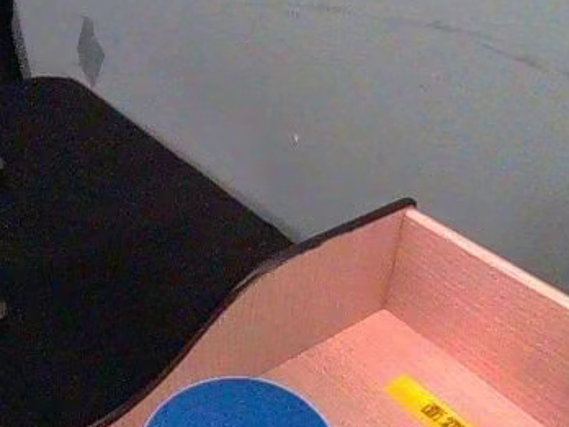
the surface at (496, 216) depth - 35 centimeters
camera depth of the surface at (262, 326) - 25 centimeters
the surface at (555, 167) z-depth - 32 centimeters
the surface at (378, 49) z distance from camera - 38 centimeters
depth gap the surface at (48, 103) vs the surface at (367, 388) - 42 centimeters
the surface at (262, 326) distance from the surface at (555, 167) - 16 centimeters
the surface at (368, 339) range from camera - 29 centimeters
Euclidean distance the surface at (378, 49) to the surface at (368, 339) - 17 centimeters
